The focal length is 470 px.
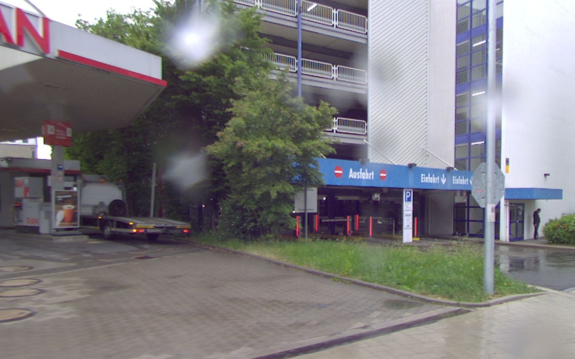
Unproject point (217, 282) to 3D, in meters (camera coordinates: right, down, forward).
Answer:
(-1.29, 1.82, 8.56)

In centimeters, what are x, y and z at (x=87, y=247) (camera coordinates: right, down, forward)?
(-583, 192, 1378)

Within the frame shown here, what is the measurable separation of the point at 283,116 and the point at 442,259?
686 centimetres

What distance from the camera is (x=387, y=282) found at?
8436 mm

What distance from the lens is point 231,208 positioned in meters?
15.6

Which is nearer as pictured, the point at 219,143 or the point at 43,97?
the point at 219,143

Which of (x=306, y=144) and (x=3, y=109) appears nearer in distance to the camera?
(x=306, y=144)

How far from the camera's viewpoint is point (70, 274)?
9.26 metres

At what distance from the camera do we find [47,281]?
8365 mm

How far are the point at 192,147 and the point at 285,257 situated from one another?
28.3 feet

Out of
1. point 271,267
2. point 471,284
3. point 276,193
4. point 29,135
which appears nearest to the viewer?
point 471,284

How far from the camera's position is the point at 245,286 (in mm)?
8171

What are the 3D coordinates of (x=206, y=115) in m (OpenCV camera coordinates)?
(-3.25, -2.48, 19.28)

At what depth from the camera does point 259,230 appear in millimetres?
16024

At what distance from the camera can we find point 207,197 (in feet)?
65.6

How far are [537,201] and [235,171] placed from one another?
21.2 m

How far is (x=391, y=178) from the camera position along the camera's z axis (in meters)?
21.0

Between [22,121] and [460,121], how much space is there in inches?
935

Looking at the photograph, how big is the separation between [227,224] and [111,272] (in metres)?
6.98

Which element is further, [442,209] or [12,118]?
[442,209]

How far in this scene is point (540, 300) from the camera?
7582 mm

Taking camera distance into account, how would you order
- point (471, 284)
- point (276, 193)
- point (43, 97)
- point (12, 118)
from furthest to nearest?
point (12, 118)
point (43, 97)
point (276, 193)
point (471, 284)

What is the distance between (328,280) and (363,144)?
24030mm
